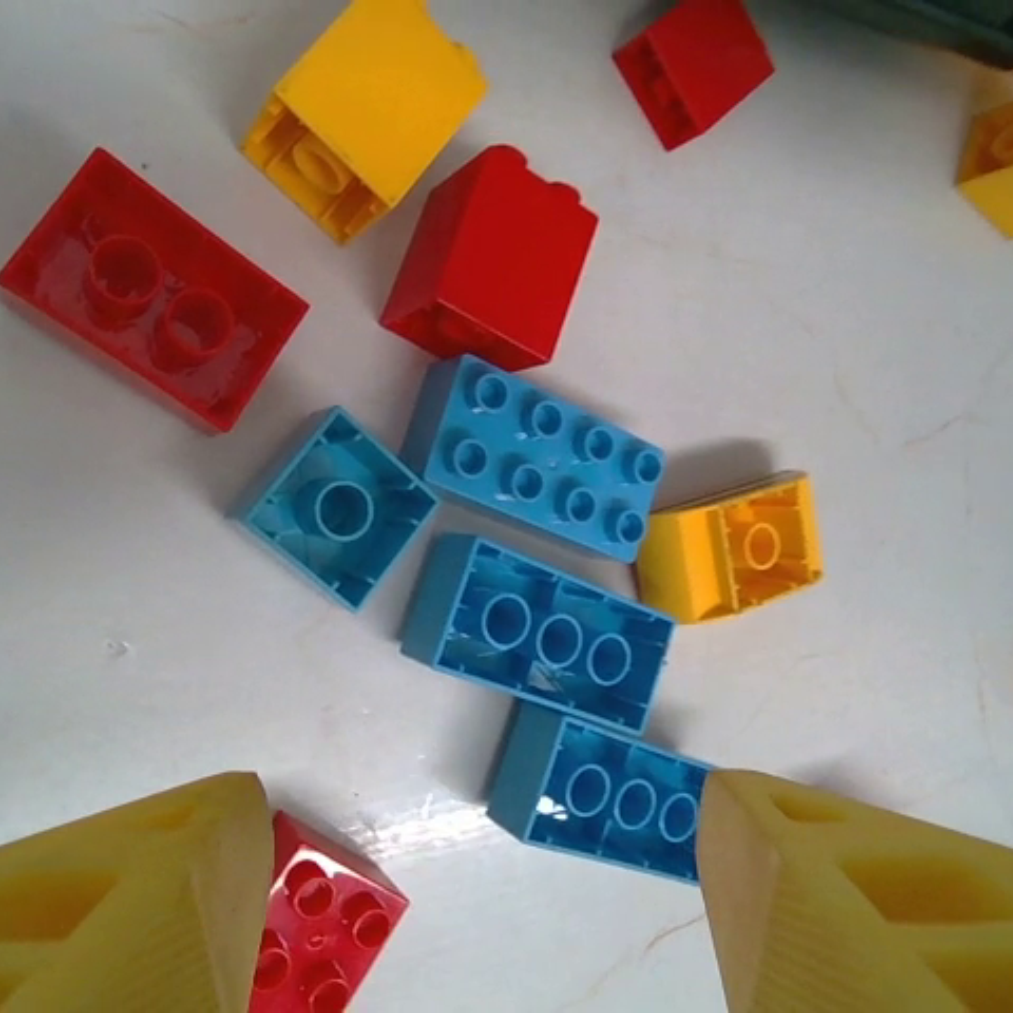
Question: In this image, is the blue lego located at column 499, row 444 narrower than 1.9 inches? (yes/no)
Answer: Yes

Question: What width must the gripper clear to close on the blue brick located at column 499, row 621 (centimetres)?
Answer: ~3.1 centimetres

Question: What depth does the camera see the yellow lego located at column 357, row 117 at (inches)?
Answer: ~6.5 inches

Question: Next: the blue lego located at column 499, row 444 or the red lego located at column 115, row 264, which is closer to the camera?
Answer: The red lego

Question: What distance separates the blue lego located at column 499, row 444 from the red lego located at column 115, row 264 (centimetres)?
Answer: ~8.9 centimetres

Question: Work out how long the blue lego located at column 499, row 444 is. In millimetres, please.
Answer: ~66 millimetres

